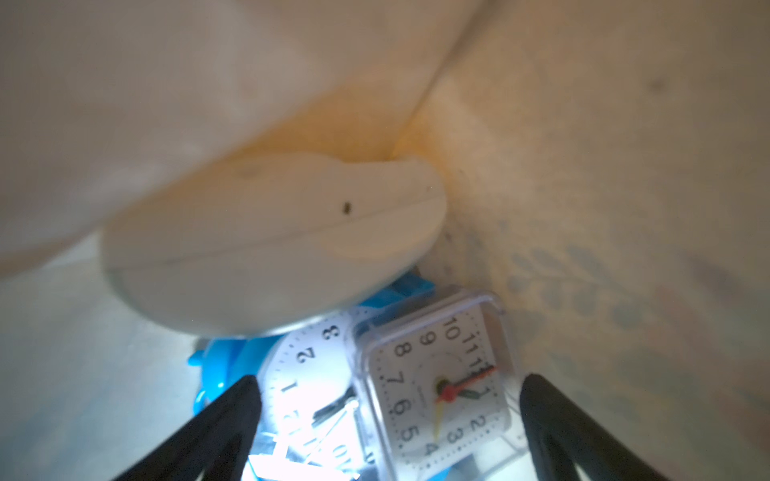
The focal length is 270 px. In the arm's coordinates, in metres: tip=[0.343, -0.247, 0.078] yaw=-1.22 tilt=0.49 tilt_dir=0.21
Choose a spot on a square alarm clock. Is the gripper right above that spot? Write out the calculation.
Square alarm clock: at (433, 387)
Spot straight below the gripper: (387, 374)
Offset right in the picture ≈ 0.019 m
Offset up in the picture ≈ -0.006 m
Picture right, in the arm's axes = (cos(yaw), sin(yaw)) = (cos(-1.22), sin(-1.22)) = (0.344, -0.939)
Picture up, in the arm's axes = (-sin(yaw), cos(yaw)) = (0.939, 0.344)
Move = offset right × picture right + offset up × picture up = 0.019 × (0.344, -0.939) + (-0.006) × (0.939, 0.344) = (0.001, -0.020) m
Goal = tip + move = (0.343, -0.247) + (0.001, -0.020) = (0.344, -0.267) m
Length of the move = √(0.001² + (-0.020)²) = 0.02002 m
Lined up (within 0.02 m)? 0.02002 ≥ 0.02, so no
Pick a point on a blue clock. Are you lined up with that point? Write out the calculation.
Blue clock: at (227, 360)
Spot straight below the gripper: (387, 374)
Offset right in the picture ≈ -0.075 m
Offset up in the picture ≈ -0.004 m
Picture right, in the arm's axes = (cos(yaw), sin(yaw)) = (cos(-1.22), sin(-1.22)) = (0.344, -0.939)
Picture up, in the arm's axes = (-sin(yaw), cos(yaw)) = (0.939, 0.344)
Move = offset right × picture right + offset up × picture up = -0.075 × (0.344, -0.939) + (-0.004) × (0.939, 0.344) = (-0.030, 0.069) m
Goal = tip + move = (0.343, -0.247) + (-0.030, 0.069) = (0.313, -0.178) m
Length of the move = √((-0.030)² + 0.069²) = 0.075 m
Lined up (within 0.02 m)? 0.075 ≥ 0.02, so no
